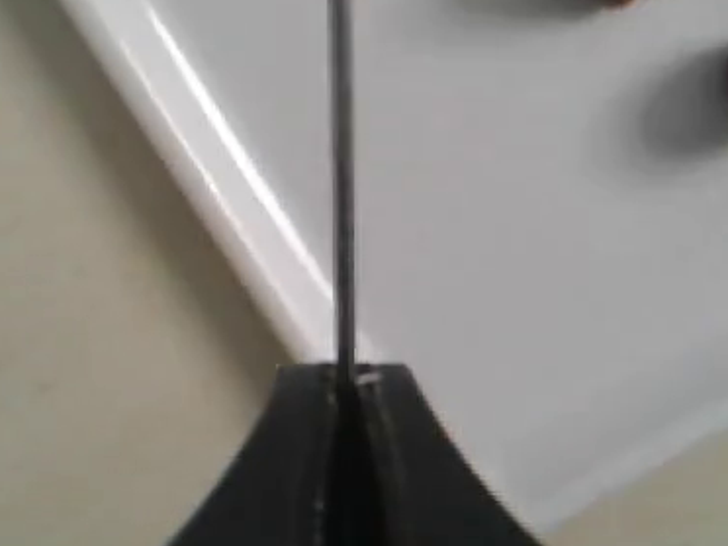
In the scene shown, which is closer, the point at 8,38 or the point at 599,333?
the point at 8,38

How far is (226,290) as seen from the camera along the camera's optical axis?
0.772ft

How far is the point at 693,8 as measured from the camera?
0.754 ft

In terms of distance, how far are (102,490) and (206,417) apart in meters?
0.03

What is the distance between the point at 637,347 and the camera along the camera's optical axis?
0.817 ft

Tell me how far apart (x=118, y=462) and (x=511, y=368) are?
10.1 centimetres

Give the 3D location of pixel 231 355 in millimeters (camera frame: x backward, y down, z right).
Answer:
(-239, 20, -33)

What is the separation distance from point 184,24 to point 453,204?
7.7 cm

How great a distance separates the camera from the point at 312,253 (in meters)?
0.23

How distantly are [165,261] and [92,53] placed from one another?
0.05 m

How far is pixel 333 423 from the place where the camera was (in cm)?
10.2

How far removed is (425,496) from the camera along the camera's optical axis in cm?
8.7

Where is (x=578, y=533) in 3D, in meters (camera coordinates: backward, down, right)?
(-0.260, 0.067, 0.055)

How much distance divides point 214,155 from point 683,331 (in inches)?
4.95

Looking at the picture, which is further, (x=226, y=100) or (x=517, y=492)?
(x=517, y=492)

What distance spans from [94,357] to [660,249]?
142 millimetres

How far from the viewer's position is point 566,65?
0.23 meters

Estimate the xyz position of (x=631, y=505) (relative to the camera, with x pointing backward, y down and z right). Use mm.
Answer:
(-260, 60, 69)

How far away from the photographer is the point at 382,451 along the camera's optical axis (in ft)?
0.31

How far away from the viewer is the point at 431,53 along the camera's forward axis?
0.23 m
